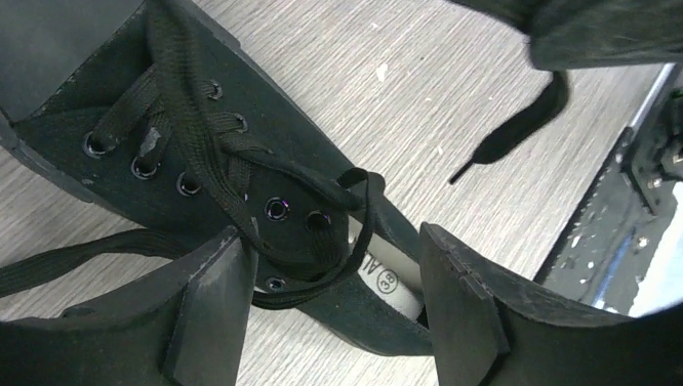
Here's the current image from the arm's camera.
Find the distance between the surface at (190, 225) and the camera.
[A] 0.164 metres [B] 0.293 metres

A

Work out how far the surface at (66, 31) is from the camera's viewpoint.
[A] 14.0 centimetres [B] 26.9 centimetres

A

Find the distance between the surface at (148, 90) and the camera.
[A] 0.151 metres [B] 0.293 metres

A

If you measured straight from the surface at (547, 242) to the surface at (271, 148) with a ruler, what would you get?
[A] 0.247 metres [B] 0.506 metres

A

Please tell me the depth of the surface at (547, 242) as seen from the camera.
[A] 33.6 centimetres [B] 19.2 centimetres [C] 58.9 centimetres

A

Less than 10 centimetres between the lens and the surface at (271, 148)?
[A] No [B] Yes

A

